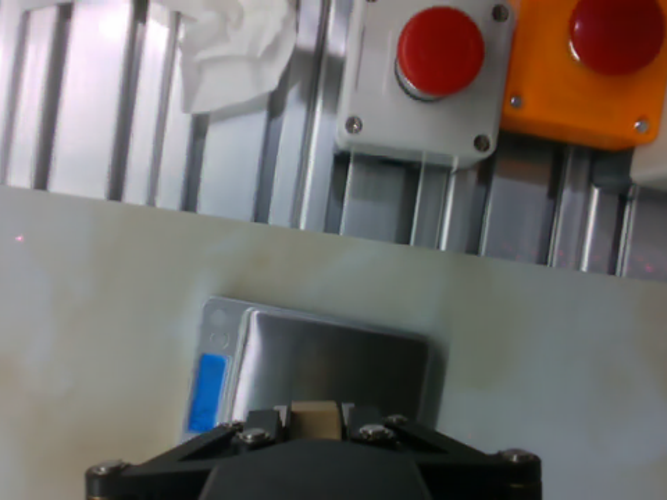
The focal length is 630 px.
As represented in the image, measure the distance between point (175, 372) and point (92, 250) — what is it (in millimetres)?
79

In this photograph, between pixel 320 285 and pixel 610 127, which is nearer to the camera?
pixel 610 127

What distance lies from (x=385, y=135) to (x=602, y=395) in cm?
19.6

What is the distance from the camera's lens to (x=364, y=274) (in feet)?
1.119

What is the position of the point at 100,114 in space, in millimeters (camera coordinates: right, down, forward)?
(-124, -72, 334)

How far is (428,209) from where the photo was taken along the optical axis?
34.4 centimetres

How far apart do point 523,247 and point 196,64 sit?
20.1 cm

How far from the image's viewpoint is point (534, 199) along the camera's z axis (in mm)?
347

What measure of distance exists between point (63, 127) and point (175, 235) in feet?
0.272

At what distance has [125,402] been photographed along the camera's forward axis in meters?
0.337

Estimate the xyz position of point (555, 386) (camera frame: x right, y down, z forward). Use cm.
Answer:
(12.2, 7.5, 34.8)

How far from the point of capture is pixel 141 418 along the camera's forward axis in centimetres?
33.8

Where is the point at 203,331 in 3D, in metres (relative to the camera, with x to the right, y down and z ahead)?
(-0.068, 0.043, 0.328)

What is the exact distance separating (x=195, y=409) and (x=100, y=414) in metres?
0.053

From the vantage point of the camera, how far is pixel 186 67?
12.84 inches

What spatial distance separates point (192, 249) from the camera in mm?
337

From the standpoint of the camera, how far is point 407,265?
0.342m

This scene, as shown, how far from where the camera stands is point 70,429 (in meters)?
0.336

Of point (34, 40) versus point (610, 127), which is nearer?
point (610, 127)

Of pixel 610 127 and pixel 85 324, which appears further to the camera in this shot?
pixel 85 324

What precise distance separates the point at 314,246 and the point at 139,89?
126mm
